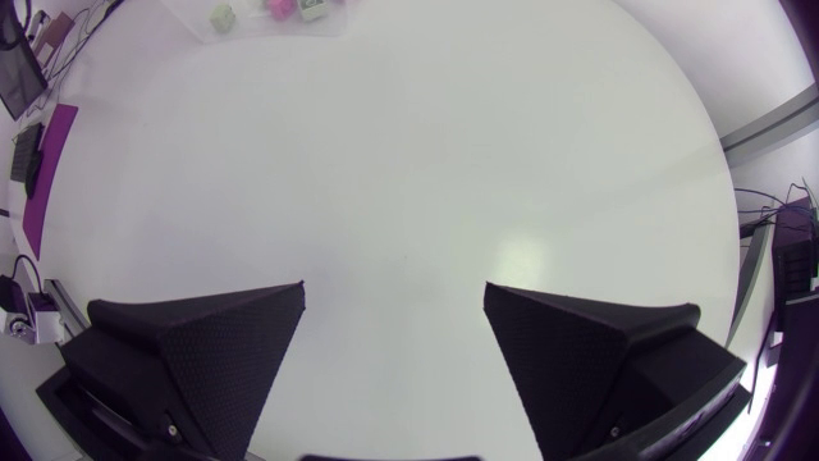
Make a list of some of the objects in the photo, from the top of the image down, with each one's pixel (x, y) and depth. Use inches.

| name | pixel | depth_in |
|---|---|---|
| clear plastic tray | [254, 17] | 10.2 |
| pale green cube | [222, 18] | 9.9 |

